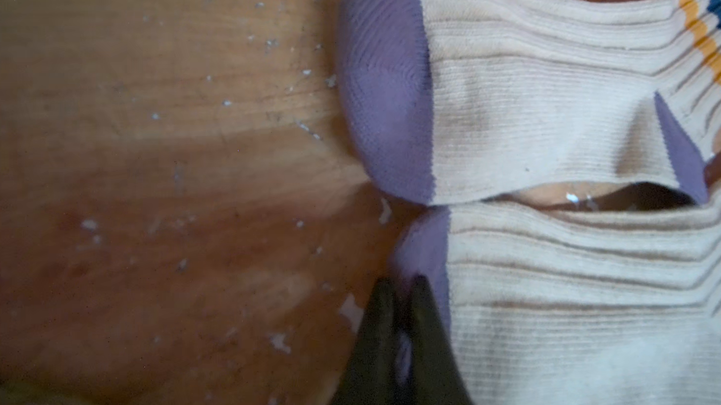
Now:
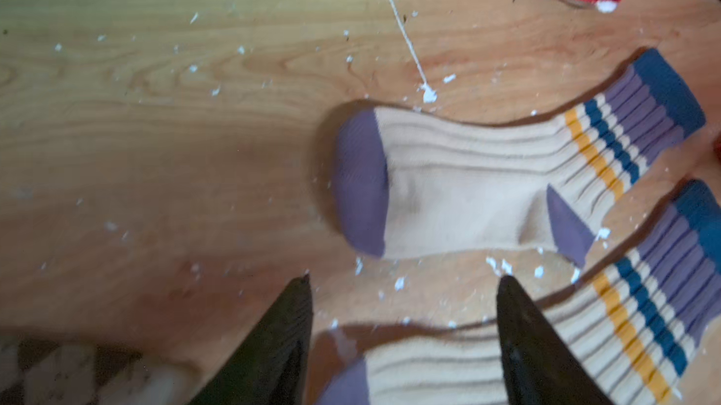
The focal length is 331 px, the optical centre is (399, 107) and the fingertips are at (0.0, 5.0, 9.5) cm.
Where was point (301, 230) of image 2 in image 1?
[285, 156]
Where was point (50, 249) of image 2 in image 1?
out of view
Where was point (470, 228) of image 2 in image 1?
[555, 153]
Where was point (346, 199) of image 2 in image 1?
[364, 106]
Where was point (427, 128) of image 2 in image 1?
out of view
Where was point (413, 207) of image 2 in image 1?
[477, 121]
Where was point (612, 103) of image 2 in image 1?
out of view
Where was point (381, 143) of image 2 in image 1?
[421, 13]
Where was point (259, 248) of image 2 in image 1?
[212, 187]
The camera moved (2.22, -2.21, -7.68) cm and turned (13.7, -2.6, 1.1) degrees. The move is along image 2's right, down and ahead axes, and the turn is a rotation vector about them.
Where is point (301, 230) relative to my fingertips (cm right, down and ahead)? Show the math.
Match in image 1: (285, 156)
Lens distortion: small, but non-square pixels can throw off triangulation
Estimated depth ≈ 17.1 cm
Right of the camera ≈ -5.1 cm
Down from the camera ≈ 6.0 cm
Offset = (right, down, depth) − fingertips = (-5.1, 6.0, 17.1) − (0.0, 5.0, 9.5) = (-5.1, 1.0, 7.6) cm
Would the fingertips close on that exact spot? no
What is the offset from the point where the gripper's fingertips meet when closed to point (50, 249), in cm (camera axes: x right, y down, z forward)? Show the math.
Match in image 1: out of view, so can't triangulate
Estimated depth ≈ 14.1 cm
Right of the camera ≈ -14.9 cm
Down from the camera ≈ 5.7 cm
Offset = (right, down, depth) − fingertips = (-14.9, 5.7, 14.1) − (0.0, 5.0, 9.5) = (-14.9, 0.7, 4.6) cm
Would the fingertips close on that exact spot? no
